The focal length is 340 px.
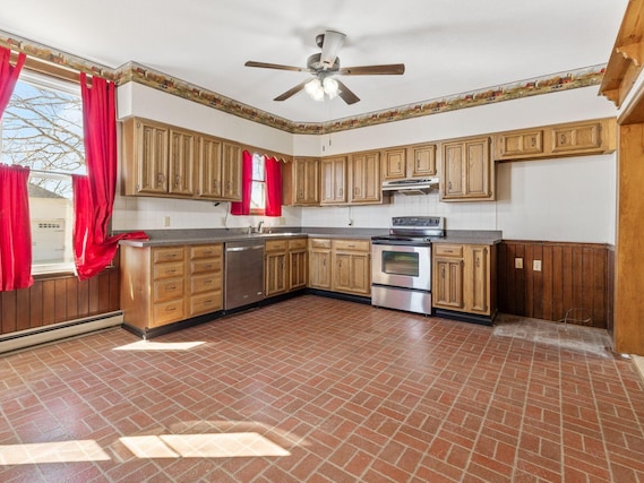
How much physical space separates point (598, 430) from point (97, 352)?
3.81 meters

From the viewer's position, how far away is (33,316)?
3206 mm

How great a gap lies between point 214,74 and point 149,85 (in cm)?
71

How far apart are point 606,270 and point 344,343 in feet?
10.0

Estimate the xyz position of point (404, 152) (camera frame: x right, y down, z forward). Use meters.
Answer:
(1.19, -1.29, 4.85)

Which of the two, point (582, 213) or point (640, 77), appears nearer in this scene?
point (640, 77)

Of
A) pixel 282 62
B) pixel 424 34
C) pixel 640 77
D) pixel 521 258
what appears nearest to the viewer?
pixel 640 77

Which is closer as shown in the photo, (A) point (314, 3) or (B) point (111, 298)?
(A) point (314, 3)

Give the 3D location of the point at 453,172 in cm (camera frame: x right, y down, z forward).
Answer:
(173, -91, 442)

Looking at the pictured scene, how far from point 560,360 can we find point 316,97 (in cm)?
323

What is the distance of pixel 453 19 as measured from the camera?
278 centimetres

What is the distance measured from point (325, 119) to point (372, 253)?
95.0 inches

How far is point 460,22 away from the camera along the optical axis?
9.23ft

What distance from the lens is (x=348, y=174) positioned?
5.42m

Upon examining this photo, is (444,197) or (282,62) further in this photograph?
(444,197)

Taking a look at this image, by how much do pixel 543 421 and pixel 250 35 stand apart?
3682 mm

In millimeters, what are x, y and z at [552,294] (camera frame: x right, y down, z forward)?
(2763, 635, 4016)

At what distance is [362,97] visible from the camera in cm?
452

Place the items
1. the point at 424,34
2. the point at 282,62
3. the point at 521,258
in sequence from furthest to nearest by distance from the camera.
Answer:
the point at 521,258
the point at 282,62
the point at 424,34

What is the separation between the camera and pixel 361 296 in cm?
493

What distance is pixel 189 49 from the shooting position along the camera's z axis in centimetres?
330

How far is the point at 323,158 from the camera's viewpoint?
5.71 meters

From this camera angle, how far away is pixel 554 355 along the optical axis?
2.98 metres
